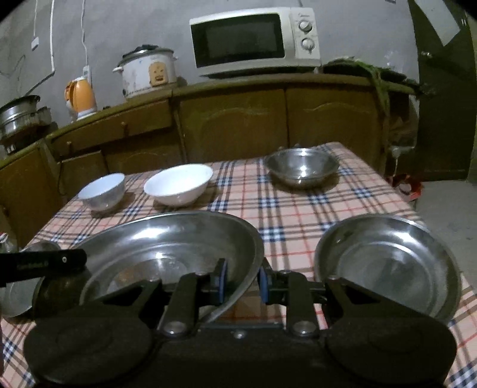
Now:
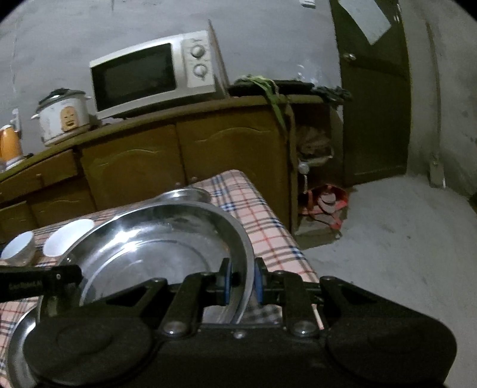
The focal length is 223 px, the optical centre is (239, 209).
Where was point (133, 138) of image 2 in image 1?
[240, 96]
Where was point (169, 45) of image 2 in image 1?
[277, 15]
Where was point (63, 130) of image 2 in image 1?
[151, 85]
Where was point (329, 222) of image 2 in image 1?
hidden
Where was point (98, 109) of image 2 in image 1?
[198, 65]
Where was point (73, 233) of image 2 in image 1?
[179, 177]
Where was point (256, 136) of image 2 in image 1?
[358, 114]
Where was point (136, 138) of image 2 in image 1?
[243, 97]
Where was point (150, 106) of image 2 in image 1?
[255, 70]
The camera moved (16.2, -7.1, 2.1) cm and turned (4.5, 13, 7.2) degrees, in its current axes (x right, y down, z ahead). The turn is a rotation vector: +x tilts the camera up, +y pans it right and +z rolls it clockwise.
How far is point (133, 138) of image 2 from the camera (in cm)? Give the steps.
In image 1: (240, 96)
Lens distortion: too large to triangulate
Depth ≈ 66.5 cm
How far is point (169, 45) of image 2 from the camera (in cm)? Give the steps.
In image 1: (277, 15)
Lens distortion: too large to triangulate
Depth ≈ 59.7 cm
